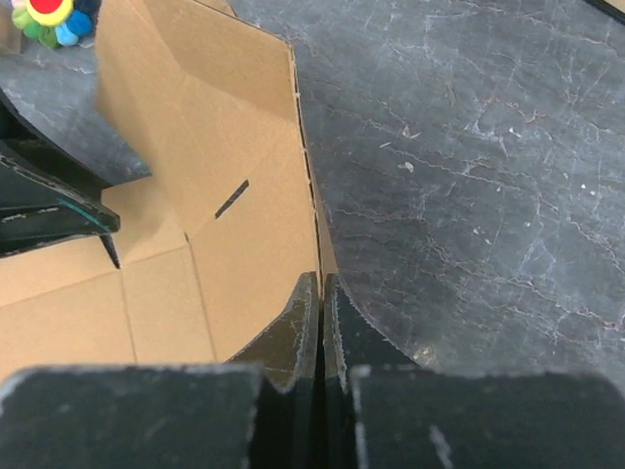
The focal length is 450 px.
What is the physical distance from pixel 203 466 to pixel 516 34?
0.353 m

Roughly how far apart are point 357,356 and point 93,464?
0.186ft

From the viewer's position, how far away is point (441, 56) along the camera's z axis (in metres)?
0.315

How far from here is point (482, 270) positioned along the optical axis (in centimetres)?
29.9

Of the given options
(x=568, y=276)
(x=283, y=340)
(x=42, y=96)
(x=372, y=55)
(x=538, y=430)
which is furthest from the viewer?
(x=42, y=96)

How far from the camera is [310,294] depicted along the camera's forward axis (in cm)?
12.4

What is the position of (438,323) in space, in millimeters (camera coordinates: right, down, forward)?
(86, 60, 301)

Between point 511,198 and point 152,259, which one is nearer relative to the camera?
point 511,198

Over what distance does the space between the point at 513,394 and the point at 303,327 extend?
6.9 centimetres

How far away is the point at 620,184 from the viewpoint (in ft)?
0.941

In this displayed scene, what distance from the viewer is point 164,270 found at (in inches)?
13.16

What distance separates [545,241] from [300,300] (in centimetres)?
23.7

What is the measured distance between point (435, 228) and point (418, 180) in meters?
0.036

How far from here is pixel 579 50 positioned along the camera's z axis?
29.8 centimetres

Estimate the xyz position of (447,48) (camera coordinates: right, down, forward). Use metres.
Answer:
(0.097, -0.134, 0.315)

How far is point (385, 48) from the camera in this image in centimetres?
32.3

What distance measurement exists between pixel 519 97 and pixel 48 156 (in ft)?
1.083

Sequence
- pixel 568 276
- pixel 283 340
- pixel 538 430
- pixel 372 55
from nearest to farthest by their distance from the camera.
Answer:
1. pixel 538 430
2. pixel 283 340
3. pixel 568 276
4. pixel 372 55

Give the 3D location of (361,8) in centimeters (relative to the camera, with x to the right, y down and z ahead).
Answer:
(3.7, -17.0, 32.9)

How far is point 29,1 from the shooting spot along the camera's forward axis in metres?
0.361

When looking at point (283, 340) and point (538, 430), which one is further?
point (283, 340)

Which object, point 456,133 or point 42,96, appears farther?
point 42,96

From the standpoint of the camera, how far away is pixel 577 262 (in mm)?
288
